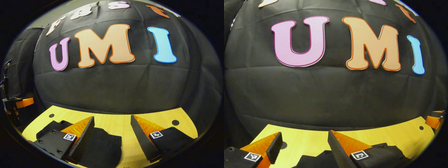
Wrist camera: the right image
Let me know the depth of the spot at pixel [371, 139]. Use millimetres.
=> About 397 mm
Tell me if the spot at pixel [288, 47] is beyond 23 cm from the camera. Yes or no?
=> Yes
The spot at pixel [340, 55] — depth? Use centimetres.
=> About 41 cm
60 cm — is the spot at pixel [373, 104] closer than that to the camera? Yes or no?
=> Yes
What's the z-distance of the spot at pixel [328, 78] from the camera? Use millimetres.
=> About 422 mm
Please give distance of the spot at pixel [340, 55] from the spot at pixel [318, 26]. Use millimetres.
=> About 188 mm
